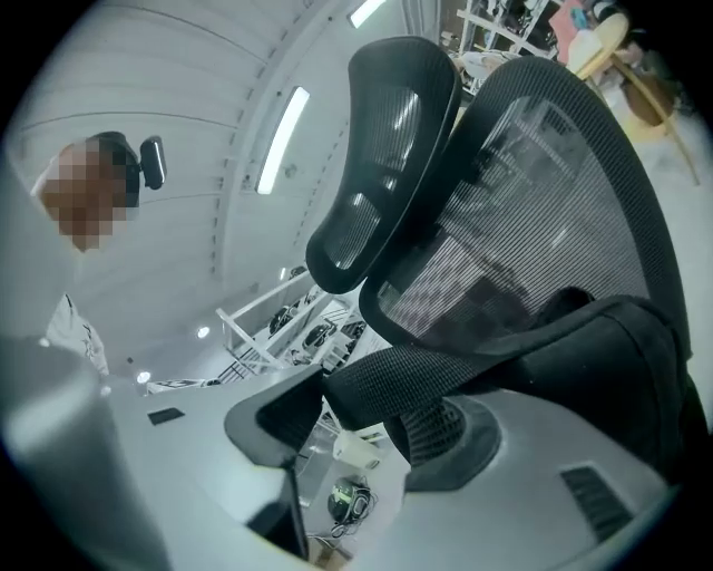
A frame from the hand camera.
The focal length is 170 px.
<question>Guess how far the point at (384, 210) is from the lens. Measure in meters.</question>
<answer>0.21 m</answer>
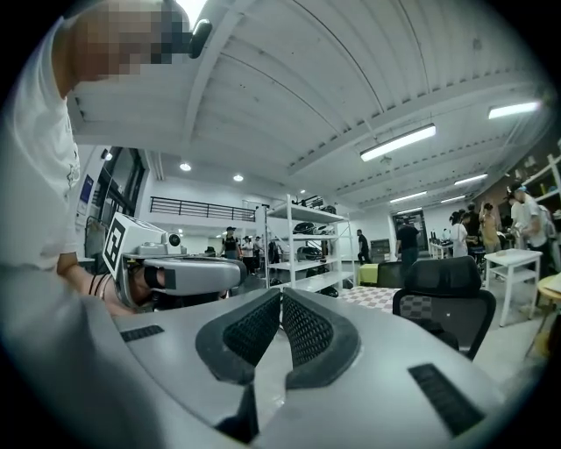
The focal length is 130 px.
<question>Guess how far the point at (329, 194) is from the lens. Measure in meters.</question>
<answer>3.76 m</answer>
